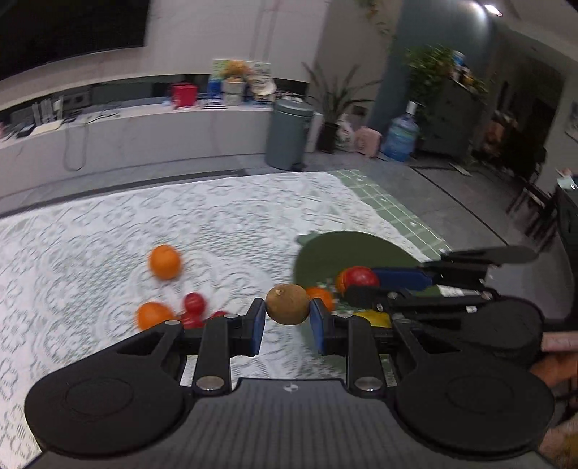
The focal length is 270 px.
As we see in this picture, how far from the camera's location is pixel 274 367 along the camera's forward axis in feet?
0.897

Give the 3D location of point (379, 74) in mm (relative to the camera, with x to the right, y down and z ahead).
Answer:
(786, -1469, 1951)

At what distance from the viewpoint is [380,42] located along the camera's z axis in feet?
5.670

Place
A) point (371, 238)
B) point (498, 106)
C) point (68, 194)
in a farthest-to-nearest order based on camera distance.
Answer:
point (498, 106), point (68, 194), point (371, 238)

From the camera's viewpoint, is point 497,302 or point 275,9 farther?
point 275,9

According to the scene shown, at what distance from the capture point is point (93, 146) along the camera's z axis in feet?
3.590

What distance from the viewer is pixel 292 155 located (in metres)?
1.553

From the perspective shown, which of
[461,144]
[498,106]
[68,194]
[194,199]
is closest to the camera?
[194,199]

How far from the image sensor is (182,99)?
1.314 meters

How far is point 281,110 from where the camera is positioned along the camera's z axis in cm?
138.8

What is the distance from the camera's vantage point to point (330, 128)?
6.136 feet

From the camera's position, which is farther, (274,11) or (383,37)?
(383,37)

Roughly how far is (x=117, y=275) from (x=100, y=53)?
152.1 centimetres

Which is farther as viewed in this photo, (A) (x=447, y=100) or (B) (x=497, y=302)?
(A) (x=447, y=100)

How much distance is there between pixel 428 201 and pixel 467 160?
206.6 cm

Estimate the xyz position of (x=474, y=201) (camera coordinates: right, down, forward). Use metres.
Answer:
(1.673, -0.361, 2.025)

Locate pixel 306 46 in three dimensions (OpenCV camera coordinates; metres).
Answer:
(0.111, -1.386, 1.546)

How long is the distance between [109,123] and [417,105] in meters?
2.414

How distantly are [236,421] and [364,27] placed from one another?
7.846 feet

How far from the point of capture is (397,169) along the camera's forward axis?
208.8 centimetres

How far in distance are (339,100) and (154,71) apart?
128.0 cm

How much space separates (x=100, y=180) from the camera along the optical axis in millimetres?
1158

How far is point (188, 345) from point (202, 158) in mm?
1603
